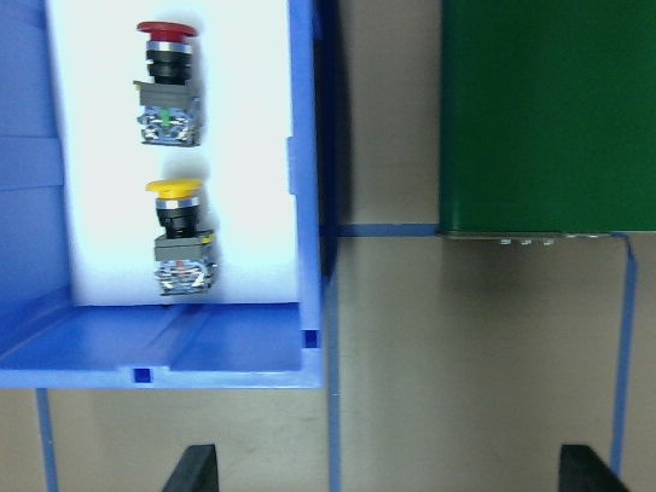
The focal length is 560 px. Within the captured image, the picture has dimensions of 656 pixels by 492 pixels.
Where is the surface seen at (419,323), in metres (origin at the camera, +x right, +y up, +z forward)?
(0.074, -0.063, 0.449)

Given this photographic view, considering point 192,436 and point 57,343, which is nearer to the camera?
point 57,343

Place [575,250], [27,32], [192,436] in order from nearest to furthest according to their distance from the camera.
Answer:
[27,32]
[575,250]
[192,436]

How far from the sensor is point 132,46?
39.0 cm

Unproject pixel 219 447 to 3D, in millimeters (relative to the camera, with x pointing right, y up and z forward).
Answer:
(-91, -169, 470)

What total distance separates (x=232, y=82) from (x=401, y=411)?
0.950ft

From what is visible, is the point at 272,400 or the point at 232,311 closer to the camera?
the point at 232,311

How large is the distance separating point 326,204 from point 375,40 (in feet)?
0.413

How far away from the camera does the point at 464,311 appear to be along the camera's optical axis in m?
0.447

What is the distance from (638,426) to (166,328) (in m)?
0.391

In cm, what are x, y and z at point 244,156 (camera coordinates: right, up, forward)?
(-5.9, 6.3, 39.8)

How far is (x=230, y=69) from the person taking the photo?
38.9 cm

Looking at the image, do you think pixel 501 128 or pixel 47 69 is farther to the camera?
pixel 47 69

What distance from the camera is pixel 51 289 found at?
390mm

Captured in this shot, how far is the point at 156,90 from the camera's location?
0.364 meters

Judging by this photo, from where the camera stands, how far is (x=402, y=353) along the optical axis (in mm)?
454

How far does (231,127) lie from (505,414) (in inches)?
12.47

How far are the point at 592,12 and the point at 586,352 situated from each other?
26.0 cm

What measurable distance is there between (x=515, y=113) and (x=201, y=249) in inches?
8.84

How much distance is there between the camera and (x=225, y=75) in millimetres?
390

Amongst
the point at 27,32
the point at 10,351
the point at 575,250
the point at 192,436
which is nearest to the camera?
the point at 10,351

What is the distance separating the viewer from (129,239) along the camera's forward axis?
1.353 ft

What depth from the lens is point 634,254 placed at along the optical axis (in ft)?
1.432
